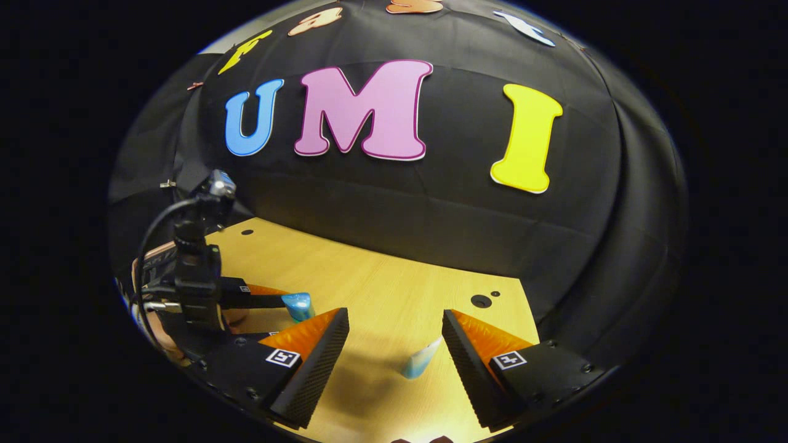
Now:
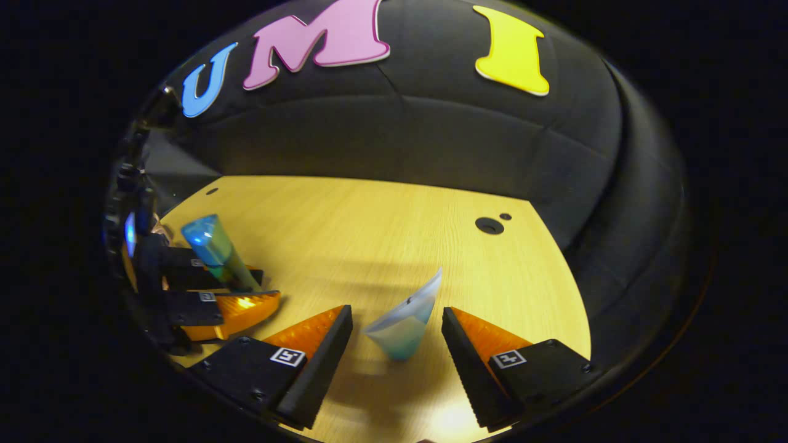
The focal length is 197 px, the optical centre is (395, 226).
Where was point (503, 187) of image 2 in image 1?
[498, 268]
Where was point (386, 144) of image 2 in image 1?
[410, 231]
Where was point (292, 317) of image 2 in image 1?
hidden
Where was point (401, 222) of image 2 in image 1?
[415, 296]
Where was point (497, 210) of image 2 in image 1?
[489, 289]
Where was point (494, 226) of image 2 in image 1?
[484, 301]
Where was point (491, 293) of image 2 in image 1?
hidden
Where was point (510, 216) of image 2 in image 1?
[499, 294]
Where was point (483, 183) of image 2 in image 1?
[482, 265]
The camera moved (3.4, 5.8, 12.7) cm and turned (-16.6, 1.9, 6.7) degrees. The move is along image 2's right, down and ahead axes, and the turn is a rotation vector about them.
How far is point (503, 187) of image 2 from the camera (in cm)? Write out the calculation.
Same point in image 1: (498, 268)
Lens distortion: too large to triangulate
Estimated depth ≈ 41.5 cm
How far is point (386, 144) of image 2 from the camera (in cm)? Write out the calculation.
Same point in image 1: (410, 231)
Lens distortion: too large to triangulate
Estimated depth ≈ 38.8 cm
